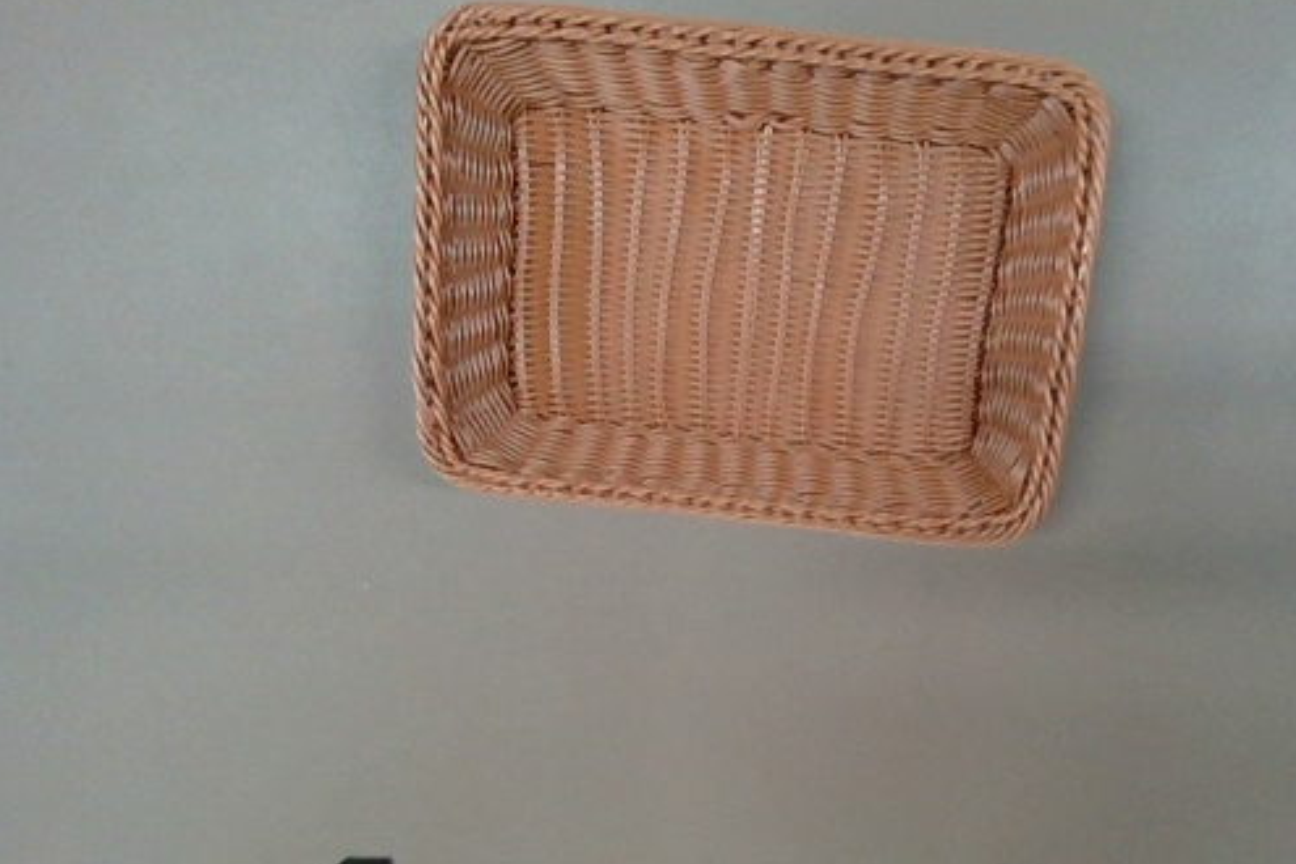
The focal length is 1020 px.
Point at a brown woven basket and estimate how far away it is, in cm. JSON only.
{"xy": [747, 273], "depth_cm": 57.8}
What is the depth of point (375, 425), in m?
0.607
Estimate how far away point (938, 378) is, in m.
0.589
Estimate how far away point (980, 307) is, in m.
0.577
